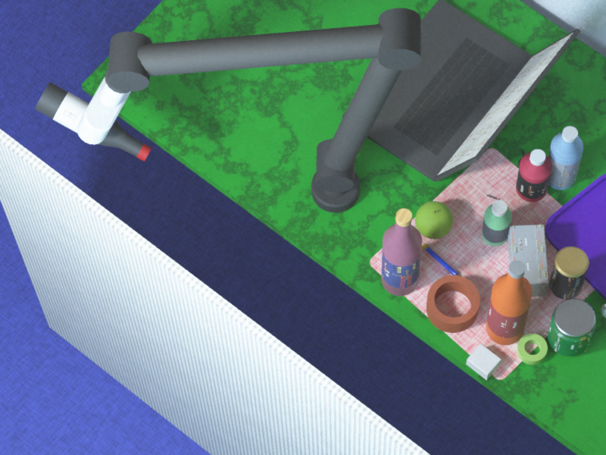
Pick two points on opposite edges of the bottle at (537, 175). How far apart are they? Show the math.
Real span ≈ 6.3 cm
Edge pixels: (518, 172), (549, 178)
Apparent span = √((549 − 518)² + (178 − 172)²) = 32 px
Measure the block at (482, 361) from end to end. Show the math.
Real span ≈ 5.5 cm
Edge pixels: (472, 353), (494, 370)
Apparent span = √((494 − 472)² + (370 − 353)²) = 28 px
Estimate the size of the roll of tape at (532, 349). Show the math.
Real span ≈ 5.9 cm
Edge pixels: (516, 349), (547, 349)
Apparent span = 547 − 516 = 31 px
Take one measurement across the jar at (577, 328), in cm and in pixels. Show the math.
Real span ≈ 8.2 cm
Edge pixels: (551, 321), (592, 333)
Apparent span = √((592 − 551)² + (333 − 321)²) = 43 px
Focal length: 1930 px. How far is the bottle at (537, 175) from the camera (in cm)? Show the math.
Depth = focal length × real span ÷ apparent span = 1930 × 6.3 ÷ 32 = 380.0 cm
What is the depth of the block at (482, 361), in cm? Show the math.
Depth = focal length × real span ÷ apparent span = 1930 × 5.5 ÷ 28 = 379.1 cm
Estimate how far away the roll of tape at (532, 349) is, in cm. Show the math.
Depth = focal length × real span ÷ apparent span = 1930 × 5.9 ÷ 31 = 367.3 cm
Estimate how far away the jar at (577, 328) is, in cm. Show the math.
Depth = focal length × real span ÷ apparent span = 1930 × 8.2 ÷ 43 = 368.0 cm
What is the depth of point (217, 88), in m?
4.065
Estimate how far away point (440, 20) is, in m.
4.107
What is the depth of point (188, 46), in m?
3.446
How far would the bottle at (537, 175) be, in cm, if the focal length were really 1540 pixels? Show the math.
Depth = focal length × real span ÷ apparent span = 1540 × 6.3 ÷ 32 = 303.2 cm
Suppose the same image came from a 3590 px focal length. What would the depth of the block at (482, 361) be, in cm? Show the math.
Depth = focal length × real span ÷ apparent span = 3590 × 5.5 ÷ 28 = 705.2 cm
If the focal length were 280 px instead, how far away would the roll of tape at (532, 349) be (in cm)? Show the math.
Depth = focal length × real span ÷ apparent span = 280 × 5.9 ÷ 31 = 53.3 cm
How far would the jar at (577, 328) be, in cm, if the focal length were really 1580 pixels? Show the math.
Depth = focal length × real span ÷ apparent span = 1580 × 8.2 ÷ 43 = 301.3 cm
